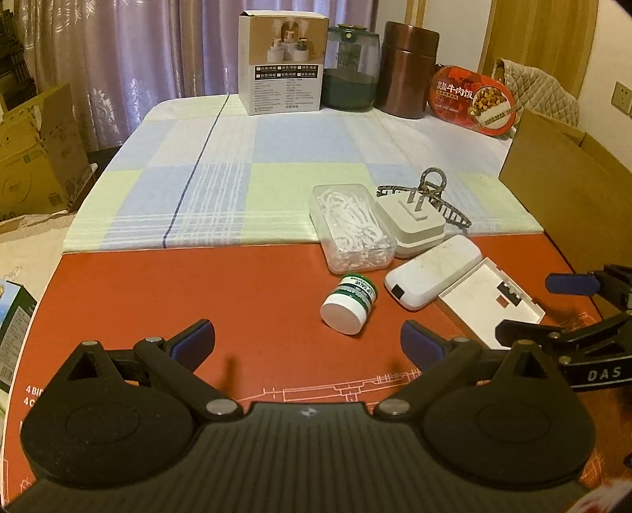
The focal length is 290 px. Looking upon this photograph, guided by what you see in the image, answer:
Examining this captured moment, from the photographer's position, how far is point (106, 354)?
0.248 ft

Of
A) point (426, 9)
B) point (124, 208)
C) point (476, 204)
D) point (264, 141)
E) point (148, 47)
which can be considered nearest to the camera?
point (124, 208)

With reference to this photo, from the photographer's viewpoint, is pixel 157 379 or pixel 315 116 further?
pixel 315 116

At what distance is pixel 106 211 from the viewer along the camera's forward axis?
0.274 meters

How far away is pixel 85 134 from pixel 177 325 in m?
1.619

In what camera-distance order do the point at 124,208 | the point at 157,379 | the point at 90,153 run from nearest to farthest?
the point at 157,379 → the point at 124,208 → the point at 90,153

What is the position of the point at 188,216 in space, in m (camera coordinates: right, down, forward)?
(-0.120, -0.036, 0.277)

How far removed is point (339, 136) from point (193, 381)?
1.359 ft

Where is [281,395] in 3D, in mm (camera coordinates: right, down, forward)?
(-17, 89, 168)

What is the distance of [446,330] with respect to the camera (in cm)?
20.7

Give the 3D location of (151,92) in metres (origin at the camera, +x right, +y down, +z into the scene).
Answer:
(-0.759, -0.768, 1.126)

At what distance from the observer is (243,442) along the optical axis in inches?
1.96

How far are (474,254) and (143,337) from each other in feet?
0.954

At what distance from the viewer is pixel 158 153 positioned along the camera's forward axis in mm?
362

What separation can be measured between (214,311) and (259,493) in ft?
0.594

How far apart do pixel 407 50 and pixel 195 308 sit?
53.5cm

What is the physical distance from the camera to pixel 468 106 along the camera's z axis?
0.504 metres

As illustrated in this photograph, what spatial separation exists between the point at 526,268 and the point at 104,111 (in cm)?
170.9

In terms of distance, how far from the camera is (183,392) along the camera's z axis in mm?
66

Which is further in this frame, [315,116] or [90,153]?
[90,153]

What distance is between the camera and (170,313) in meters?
0.203

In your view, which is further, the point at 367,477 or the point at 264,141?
the point at 264,141

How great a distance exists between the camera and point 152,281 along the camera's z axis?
221 millimetres
